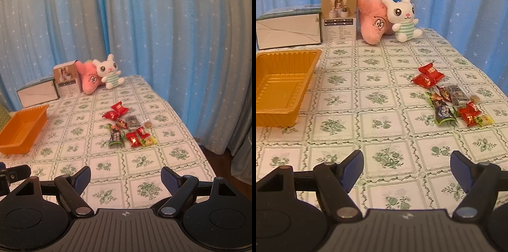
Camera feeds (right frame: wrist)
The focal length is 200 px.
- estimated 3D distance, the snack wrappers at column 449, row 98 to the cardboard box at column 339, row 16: 50.0 centimetres
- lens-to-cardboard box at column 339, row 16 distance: 66.1 centimetres
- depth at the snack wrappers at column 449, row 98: 48.2 centimetres
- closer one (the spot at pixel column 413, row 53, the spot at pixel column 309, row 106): the spot at pixel column 309, row 106
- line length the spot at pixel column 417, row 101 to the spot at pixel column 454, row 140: 13.9 centimetres
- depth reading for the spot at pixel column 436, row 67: 60.2 centimetres
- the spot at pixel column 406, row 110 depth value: 45.7 centimetres
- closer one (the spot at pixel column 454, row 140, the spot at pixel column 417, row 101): the spot at pixel column 454, row 140
